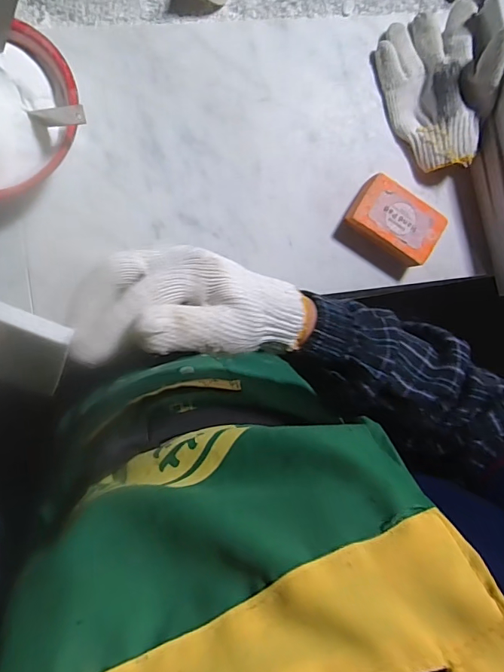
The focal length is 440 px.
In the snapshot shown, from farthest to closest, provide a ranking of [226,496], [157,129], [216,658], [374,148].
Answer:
1. [374,148]
2. [157,129]
3. [226,496]
4. [216,658]

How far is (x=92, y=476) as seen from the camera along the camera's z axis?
334mm

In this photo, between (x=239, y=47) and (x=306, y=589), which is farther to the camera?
(x=239, y=47)

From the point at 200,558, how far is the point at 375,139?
445 mm

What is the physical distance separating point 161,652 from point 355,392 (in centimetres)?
19.1

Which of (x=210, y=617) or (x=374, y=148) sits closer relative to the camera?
(x=210, y=617)

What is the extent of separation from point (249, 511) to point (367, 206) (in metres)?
0.337

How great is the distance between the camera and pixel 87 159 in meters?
0.412

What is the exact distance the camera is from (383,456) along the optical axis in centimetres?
24.1

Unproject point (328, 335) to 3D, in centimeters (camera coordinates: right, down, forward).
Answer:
(5.2, -0.3, 30.7)

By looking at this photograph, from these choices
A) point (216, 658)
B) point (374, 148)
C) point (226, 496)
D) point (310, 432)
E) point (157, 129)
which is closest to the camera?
point (216, 658)

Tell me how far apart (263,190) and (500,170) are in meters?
0.252

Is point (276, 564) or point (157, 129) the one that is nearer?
point (276, 564)

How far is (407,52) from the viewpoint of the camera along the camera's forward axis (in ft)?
1.507

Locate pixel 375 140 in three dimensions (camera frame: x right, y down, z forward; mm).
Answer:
(137, -220, 476)

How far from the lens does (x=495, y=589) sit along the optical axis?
0.184 m

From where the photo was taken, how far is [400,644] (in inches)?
7.09

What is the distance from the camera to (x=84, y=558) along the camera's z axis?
0.233m

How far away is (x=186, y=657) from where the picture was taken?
19.1 cm

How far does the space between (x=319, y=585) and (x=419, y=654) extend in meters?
0.040

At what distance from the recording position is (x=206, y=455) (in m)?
0.284

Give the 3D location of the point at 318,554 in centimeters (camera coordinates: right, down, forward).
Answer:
(2.8, 9.4, 20.6)

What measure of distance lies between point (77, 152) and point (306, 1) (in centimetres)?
30.9
